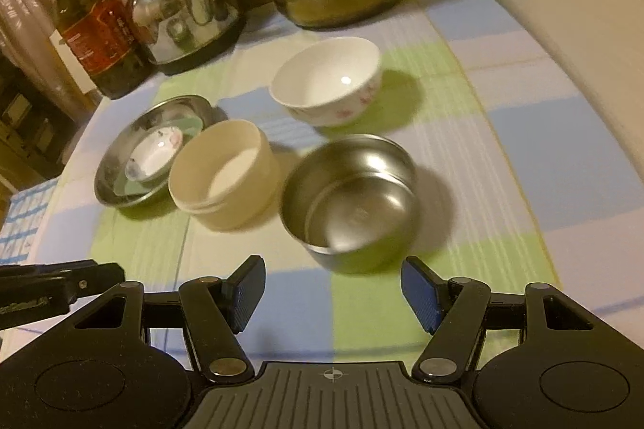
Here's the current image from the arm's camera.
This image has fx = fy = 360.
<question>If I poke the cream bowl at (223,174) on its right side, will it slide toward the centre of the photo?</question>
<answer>no</answer>
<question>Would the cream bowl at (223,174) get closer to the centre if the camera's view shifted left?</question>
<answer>yes</answer>
